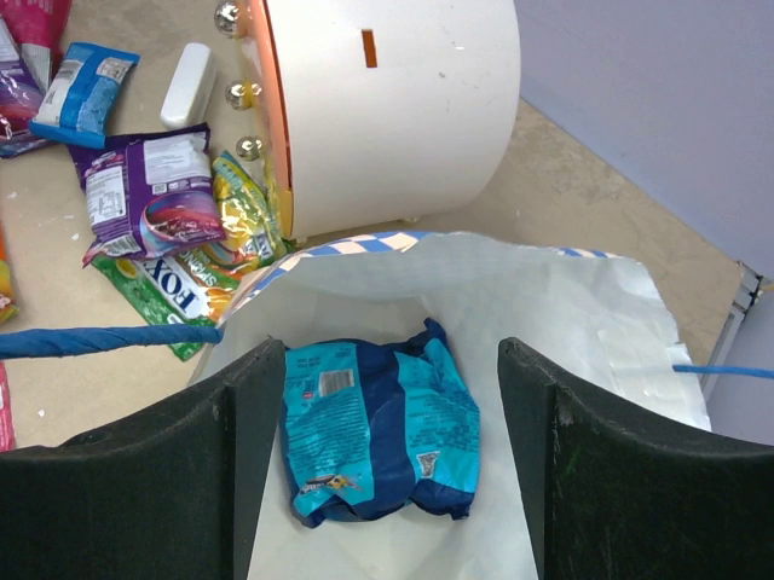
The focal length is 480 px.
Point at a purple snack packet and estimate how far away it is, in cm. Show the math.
Pixel: (146, 186)
Endpoints: (87, 203), (212, 186)
Size in the image = √((212 − 87)² + (203 − 186)²) = 126 px
True size ≈ 11.1 cm
Distance from the camera = focal length × true size ÷ size in the image = 480 × 11.1 ÷ 126 = 42.3 cm
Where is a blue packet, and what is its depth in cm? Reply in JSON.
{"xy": [74, 111], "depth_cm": 45.1}
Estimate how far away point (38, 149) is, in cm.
46.7
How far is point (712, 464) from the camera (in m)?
0.050
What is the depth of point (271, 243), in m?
0.453
